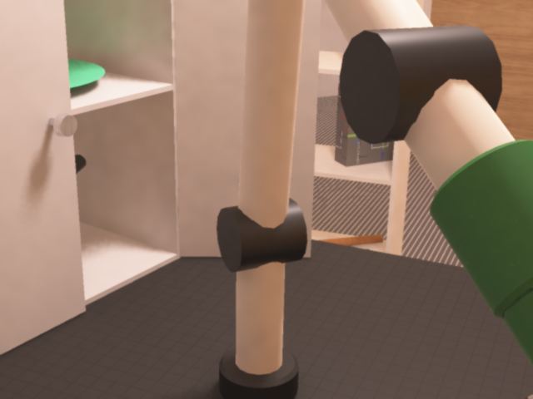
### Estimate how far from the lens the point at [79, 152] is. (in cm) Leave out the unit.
118.0

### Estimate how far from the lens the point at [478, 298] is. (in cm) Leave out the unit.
102.3

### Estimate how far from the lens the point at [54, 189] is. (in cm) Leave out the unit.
88.2

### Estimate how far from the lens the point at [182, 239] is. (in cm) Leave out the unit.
111.3

